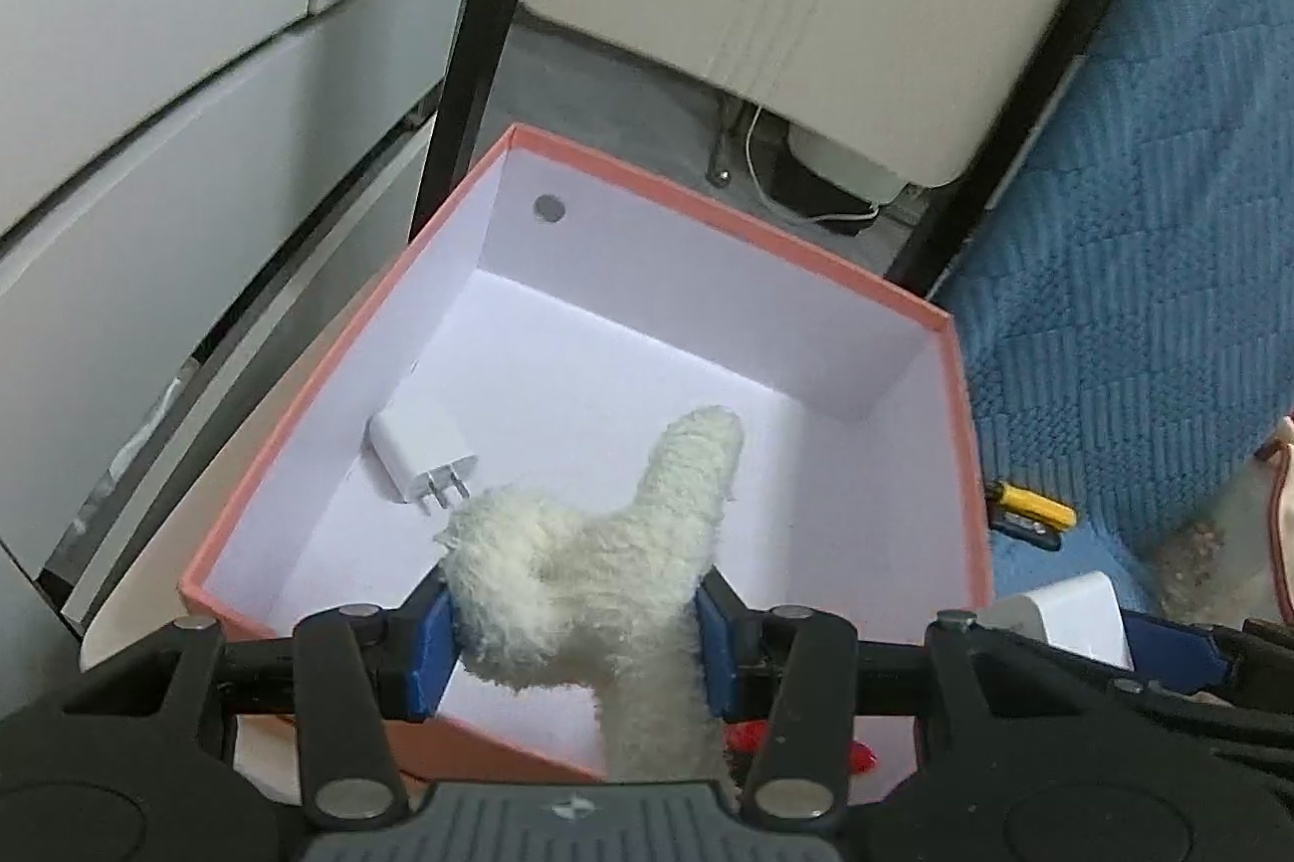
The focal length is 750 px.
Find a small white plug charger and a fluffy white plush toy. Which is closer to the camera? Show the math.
Small white plug charger: at (420, 452), depth ≈ 37.1 cm
Fluffy white plush toy: at (609, 566), depth ≈ 13.8 cm
Depths: 13.8 < 37.1
Closer to the camera: fluffy white plush toy
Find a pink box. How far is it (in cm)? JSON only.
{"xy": [957, 420], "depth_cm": 38.9}
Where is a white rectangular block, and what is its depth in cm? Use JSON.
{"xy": [1077, 616], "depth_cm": 16.0}
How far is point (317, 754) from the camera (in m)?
0.07
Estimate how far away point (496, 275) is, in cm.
51.2
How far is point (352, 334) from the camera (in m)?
0.30
